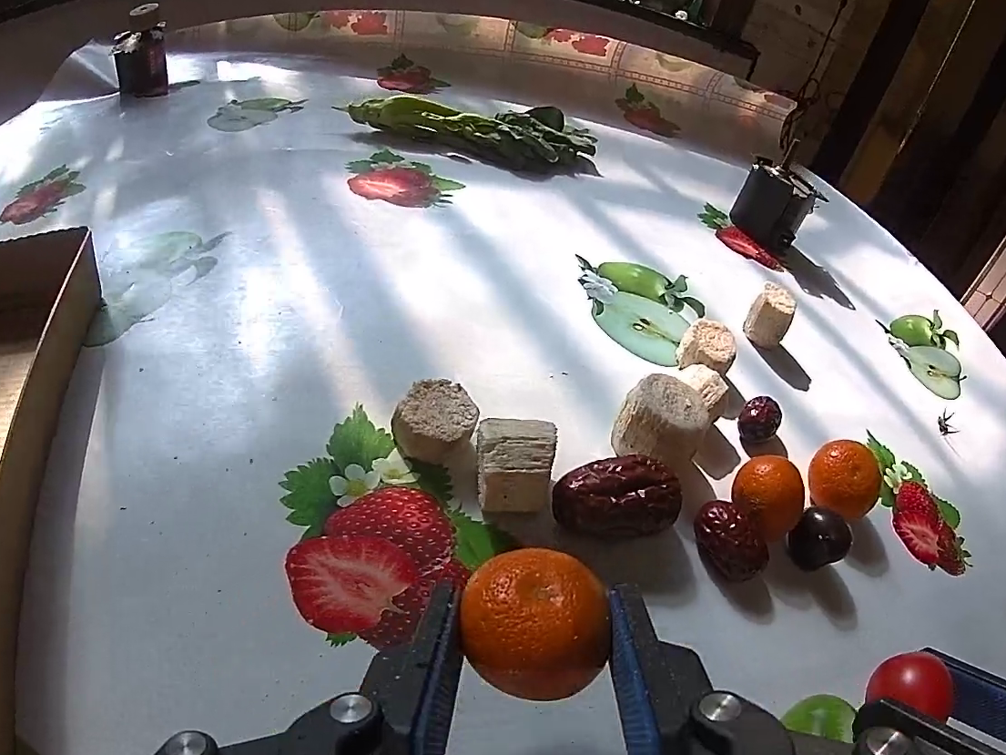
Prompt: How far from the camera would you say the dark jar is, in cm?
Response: 34cm

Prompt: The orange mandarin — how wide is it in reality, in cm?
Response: 3cm

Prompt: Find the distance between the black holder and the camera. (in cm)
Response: 38cm

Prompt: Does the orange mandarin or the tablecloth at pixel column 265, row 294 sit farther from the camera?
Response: the tablecloth

